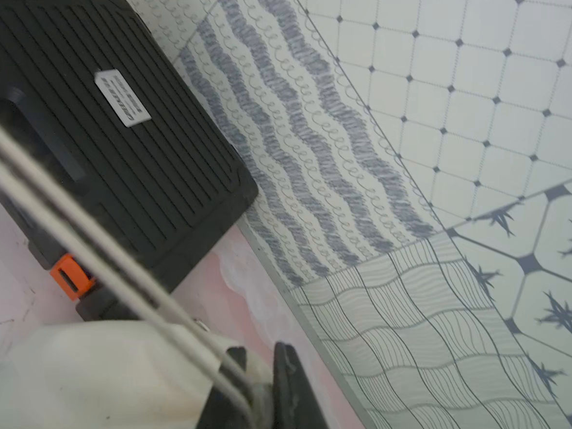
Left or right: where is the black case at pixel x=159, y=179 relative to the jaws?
left
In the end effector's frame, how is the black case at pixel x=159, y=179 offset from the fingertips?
4.6 inches to the left, then 3.2 inches down, then 10.8 inches forward
